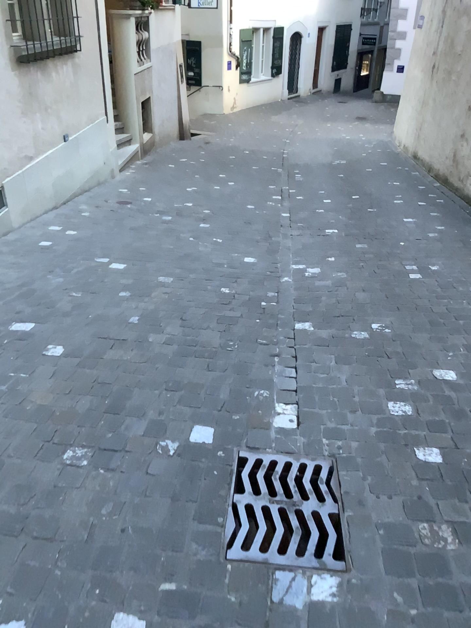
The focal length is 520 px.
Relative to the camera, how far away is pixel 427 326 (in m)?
3.10

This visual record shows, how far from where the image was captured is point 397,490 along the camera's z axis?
1.83m

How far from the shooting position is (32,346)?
268cm

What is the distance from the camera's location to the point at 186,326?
3018 mm

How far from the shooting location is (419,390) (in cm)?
243

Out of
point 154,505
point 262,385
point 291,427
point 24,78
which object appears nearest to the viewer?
point 154,505

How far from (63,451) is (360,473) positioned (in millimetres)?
1098

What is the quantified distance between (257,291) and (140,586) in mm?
2367

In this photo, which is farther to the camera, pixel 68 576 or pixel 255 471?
pixel 255 471

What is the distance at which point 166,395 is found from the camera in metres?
2.34

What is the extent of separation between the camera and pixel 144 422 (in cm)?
214

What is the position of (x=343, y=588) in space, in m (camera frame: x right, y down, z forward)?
(0.31, 0.79, 1.48)

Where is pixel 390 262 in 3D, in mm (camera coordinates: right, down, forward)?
(1253, -360, 4227)

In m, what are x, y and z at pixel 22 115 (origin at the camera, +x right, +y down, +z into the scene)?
(-1.87, -1.69, 4.62)

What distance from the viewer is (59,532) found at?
160 centimetres

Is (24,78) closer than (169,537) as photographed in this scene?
No

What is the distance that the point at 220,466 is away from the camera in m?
1.95

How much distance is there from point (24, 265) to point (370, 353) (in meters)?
2.54

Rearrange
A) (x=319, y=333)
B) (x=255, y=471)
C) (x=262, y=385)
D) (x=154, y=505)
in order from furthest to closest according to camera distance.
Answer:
1. (x=319, y=333)
2. (x=262, y=385)
3. (x=255, y=471)
4. (x=154, y=505)

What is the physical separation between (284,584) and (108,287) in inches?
95.4

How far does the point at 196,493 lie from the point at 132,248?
287 centimetres

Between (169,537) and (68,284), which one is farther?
(68,284)

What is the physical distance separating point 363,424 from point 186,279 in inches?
75.2
